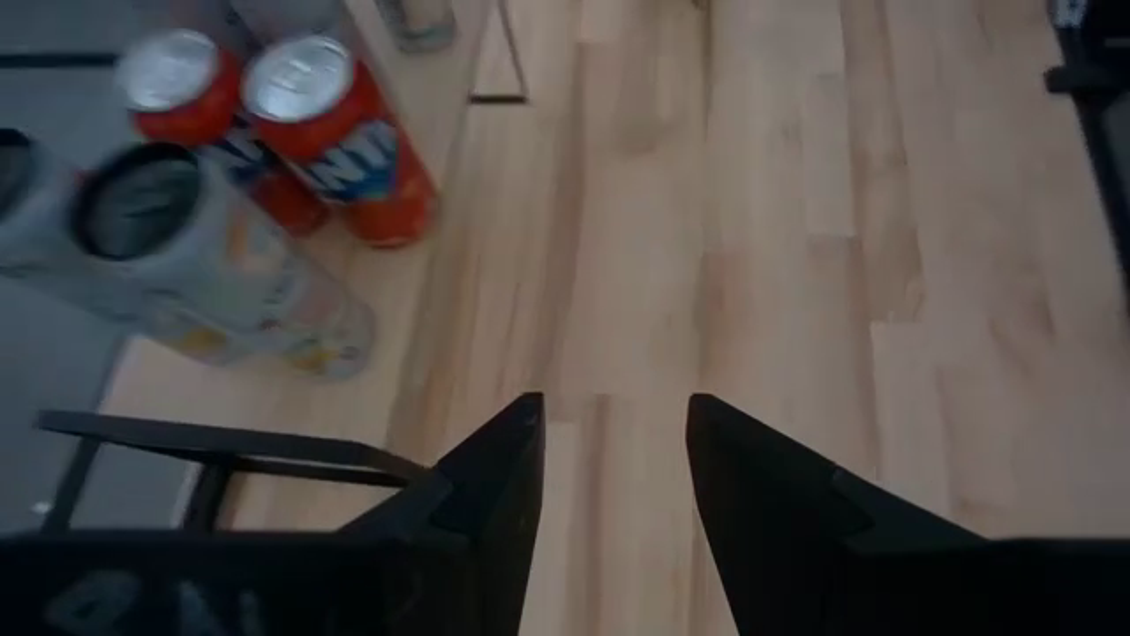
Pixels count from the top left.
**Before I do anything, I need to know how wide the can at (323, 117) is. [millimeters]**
60

